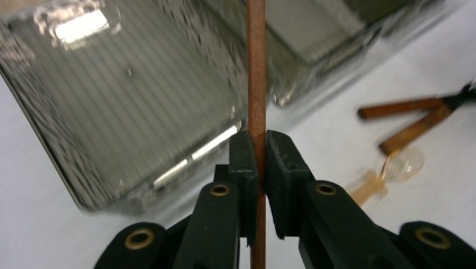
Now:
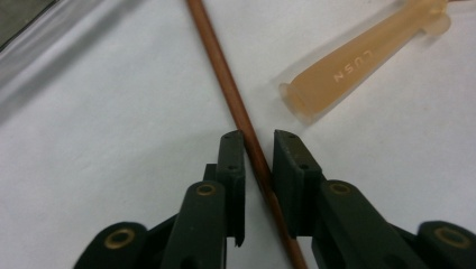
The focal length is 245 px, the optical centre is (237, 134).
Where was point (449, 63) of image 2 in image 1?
[391, 208]
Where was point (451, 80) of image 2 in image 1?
[393, 217]
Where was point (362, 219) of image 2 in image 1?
on the gripper
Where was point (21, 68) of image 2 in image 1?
[182, 196]
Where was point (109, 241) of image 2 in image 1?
on the gripper
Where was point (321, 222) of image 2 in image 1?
on the gripper
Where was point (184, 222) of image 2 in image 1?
on the gripper
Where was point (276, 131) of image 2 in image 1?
on the gripper
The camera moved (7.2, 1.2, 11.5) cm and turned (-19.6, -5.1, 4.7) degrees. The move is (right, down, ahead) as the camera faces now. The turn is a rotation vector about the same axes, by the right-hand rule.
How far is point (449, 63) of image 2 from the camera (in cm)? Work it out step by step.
Same point in image 1: (391, 208)
Lens distortion: small
Without the rotation = (391, 208) rotated by (19.6, 5.1, -4.7) degrees = (419, 110)
Shift in y = 110 − 63 = 47 px
Pixels from centre = 110 − 134 = -24 px
Depth = (focal length × move down − pixels from centre × move ahead) ÷ shift = (245 × 1.2 − (-24) × 11.5) ÷ 47 = (294 − (-276)) ÷ 47 = 570 ÷ 47 = 12.1 cm
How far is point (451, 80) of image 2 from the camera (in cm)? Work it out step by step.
Same point in image 1: (393, 217)
Lens distortion: small
Without the rotation = (393, 217) rotated by (19.6, 5.1, -4.7) degrees = (420, 119)
Shift in y = 119 − 80 = 39 px
Pixels from centre = 119 − 134 = -15 px
Depth = (focal length × move down − pixels from centre × move ahead) ÷ shift = (245 × 1.2 − (-15) × 11.5) ÷ 39 = (294 − (-172.5)) ÷ 39 = 466.5 ÷ 39 = 12.0 cm
